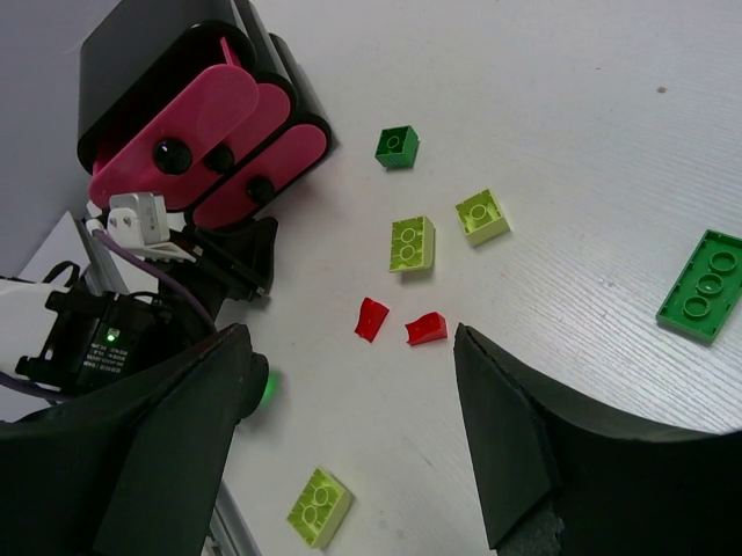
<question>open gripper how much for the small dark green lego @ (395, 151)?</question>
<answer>about 39 mm</answer>
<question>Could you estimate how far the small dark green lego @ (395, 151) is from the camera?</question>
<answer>about 431 mm</answer>
